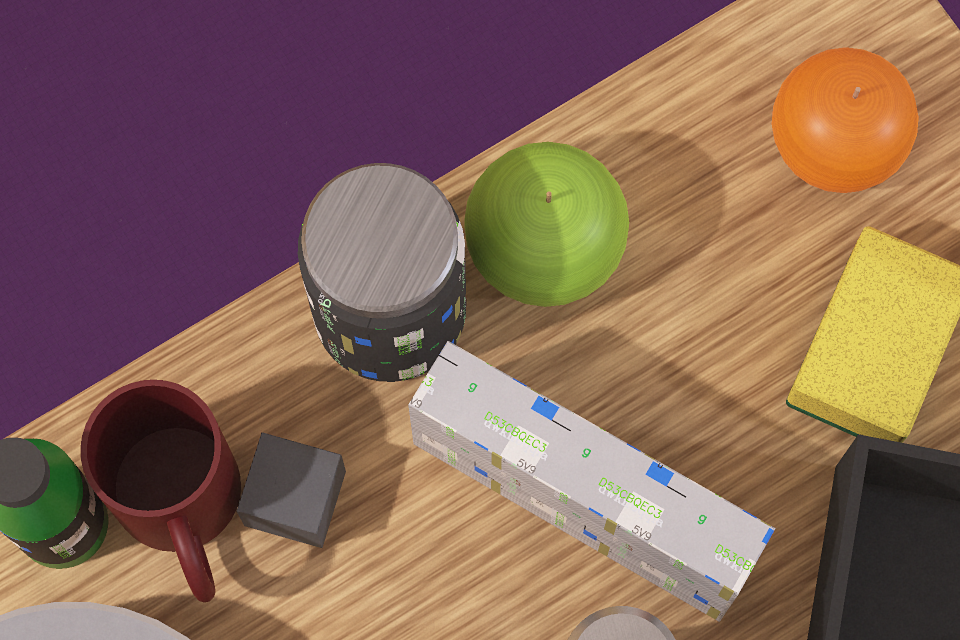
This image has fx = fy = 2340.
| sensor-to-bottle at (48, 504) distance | 108 centimetres |
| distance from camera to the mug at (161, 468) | 118 centimetres |
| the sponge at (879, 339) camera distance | 117 centimetres |
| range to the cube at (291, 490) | 114 centimetres |
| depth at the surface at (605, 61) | 226 centimetres |
